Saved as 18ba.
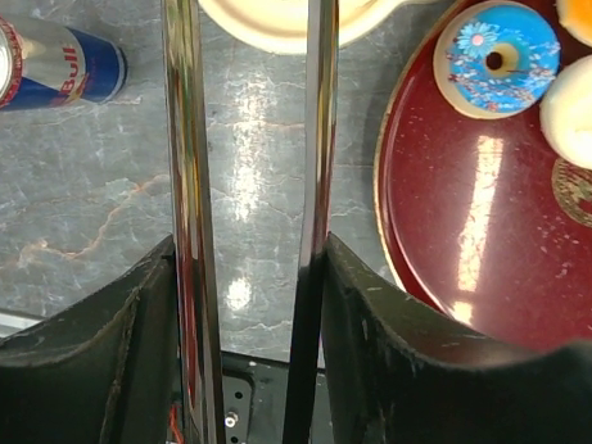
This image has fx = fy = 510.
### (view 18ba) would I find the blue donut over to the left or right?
right

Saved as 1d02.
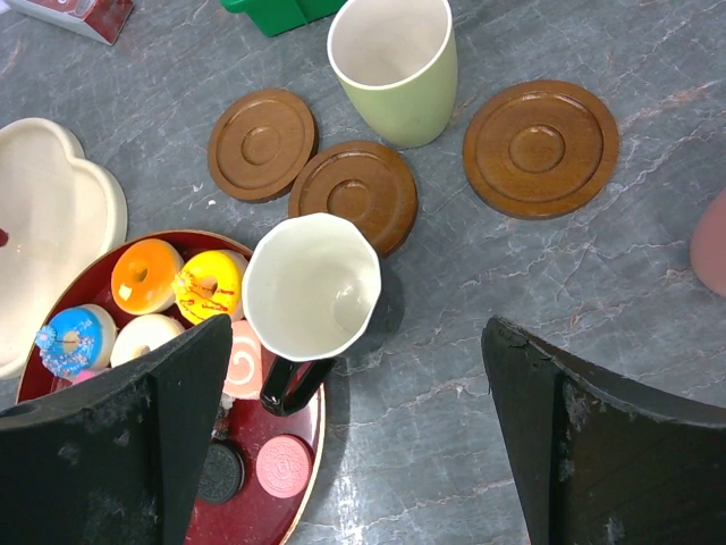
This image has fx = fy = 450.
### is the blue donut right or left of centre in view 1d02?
left

